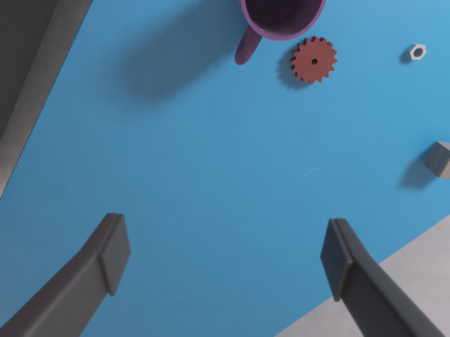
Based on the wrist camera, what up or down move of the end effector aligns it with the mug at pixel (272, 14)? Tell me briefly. Just 50 millimetres up.
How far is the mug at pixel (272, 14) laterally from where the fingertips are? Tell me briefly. Close to 46 millimetres to the right.
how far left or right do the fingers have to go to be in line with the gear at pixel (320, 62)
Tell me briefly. Maybe 104 millimetres to the right.
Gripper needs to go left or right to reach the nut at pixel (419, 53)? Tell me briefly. Right, as far as I can tell.
